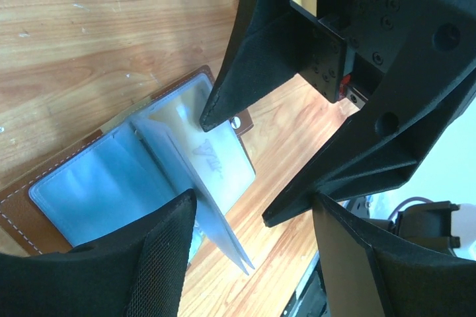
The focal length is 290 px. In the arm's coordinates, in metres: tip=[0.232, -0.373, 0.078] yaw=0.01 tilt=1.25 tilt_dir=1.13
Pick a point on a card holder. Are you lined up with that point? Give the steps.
Card holder: at (15, 205)
Going straight down, the gripper lands at: (255, 196)
Gap right in the image ≈ -0.088 m
Gap up in the image ≈ -0.006 m
Image right, in the arm's axes = (cos(yaw), sin(yaw)) = (cos(0.01), sin(0.01)) = (1.000, 0.010)
Image up, in the arm's axes = (-sin(yaw), cos(yaw)) = (-0.010, 1.000)
Move = gap right × image right + gap up × image up = -0.088 × (1.000, 0.010) + (-0.006) × (-0.010, 1.000) = (-0.088, -0.007) m
Target = tip + move = (0.232, -0.373) + (-0.088, -0.007) = (0.144, -0.380) m
Length of the move = √((-0.088)² + (-0.007)²) = 0.088 m
Lined up (within 0.02 m)? 0.088 ≥ 0.02, so no
